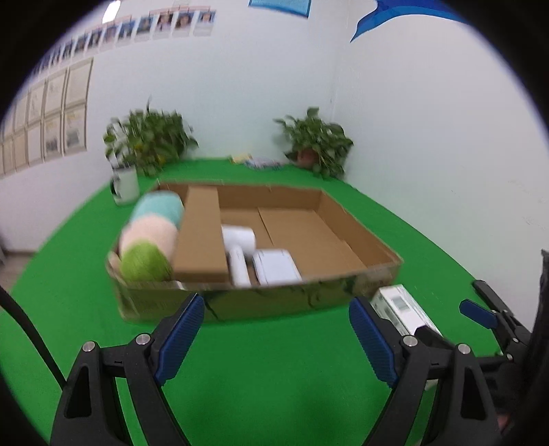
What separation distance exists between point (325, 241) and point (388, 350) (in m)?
0.43

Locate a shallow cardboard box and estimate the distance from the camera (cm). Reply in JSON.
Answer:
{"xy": [364, 233], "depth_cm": 43.5}

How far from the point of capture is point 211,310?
0.23m

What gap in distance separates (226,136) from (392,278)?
129.0 centimetres

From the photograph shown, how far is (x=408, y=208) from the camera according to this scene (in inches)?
30.31

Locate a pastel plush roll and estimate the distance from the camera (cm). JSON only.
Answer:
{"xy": [151, 233], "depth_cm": 22.4}

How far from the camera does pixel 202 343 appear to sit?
223mm

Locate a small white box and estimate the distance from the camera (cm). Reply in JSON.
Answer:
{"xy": [276, 266], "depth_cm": 34.0}

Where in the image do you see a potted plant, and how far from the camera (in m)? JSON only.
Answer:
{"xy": [151, 143], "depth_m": 0.846}

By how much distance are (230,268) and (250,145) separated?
4.013ft

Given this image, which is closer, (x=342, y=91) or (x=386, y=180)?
(x=386, y=180)

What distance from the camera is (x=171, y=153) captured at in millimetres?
901

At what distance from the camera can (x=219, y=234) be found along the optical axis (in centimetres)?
27.5

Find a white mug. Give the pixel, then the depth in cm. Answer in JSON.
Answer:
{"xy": [125, 185], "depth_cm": 49.8}

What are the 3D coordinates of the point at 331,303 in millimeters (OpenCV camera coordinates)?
(81, 101, 298)

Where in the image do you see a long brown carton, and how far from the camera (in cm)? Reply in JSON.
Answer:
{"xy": [201, 233], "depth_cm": 26.8}

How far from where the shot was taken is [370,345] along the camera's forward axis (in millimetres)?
79

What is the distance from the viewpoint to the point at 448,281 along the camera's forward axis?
1.377 feet

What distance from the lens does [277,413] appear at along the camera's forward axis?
16.1cm

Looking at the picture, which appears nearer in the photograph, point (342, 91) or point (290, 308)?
point (290, 308)

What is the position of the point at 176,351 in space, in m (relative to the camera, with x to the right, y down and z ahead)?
(-0.042, 0.048, 0.071)

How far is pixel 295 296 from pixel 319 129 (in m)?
1.18

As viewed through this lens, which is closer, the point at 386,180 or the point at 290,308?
the point at 290,308
